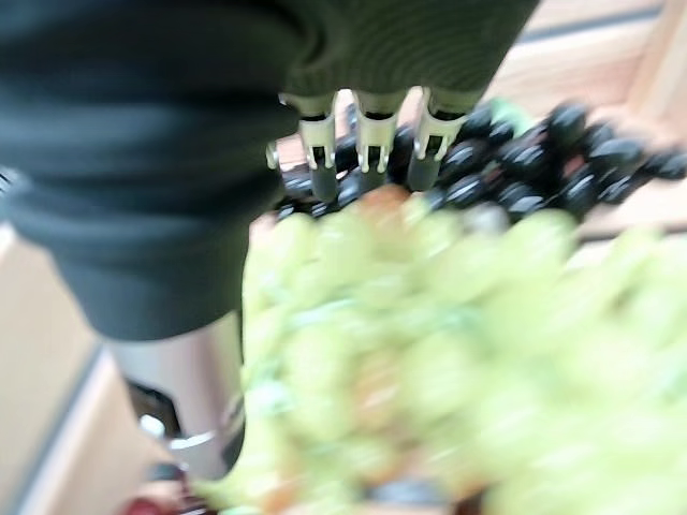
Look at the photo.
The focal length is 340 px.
### Taking 100 millimetres as the threshold, is point (365, 46) beyond it from the camera? (Y/N)
N.

### Is point (537, 450) more distant from the camera than 160 millimetres? (Y/N)
N.

### Where along the depth axis is point (253, 425), counting from the camera? I need it in mm.
116

### Is point (479, 476) more distant from the camera than 40 millimetres? (Y/N)
Y.

### In this picture, how far from the camera is point (594, 293)? I need it in mm.
107

### How far off is point (147, 344) from whoever took this picture? I need it in mm.
61

### What's the straight distance from point (365, 46) over to point (479, 476)? I need it in mm.
115

